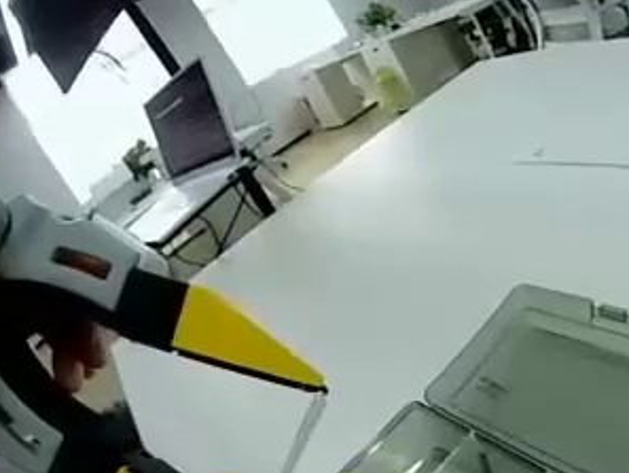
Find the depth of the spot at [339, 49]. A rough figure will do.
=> 498 cm
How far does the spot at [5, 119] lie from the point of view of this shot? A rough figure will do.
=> 352 cm
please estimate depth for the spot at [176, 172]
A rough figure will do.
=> 112 cm
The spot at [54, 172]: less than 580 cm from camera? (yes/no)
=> Yes
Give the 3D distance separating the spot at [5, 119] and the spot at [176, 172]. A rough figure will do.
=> 372 cm
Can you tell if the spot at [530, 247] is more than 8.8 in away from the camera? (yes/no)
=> Yes
